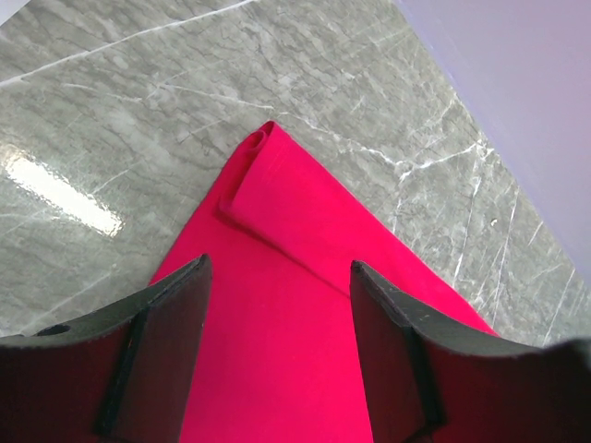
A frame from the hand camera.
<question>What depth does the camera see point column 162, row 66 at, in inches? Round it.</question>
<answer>It's 10 inches away.</answer>
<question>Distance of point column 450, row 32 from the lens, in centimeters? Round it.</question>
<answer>Roughly 41 centimeters from the viewpoint.</answer>
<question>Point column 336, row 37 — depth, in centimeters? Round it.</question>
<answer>It's about 35 centimeters away.</answer>
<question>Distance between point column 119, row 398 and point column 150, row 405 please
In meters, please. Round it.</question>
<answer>About 0.02 meters, straight-line.</answer>
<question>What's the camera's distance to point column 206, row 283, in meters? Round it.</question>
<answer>Roughly 0.14 meters.</answer>
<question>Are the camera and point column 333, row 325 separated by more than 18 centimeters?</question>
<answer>Yes</answer>
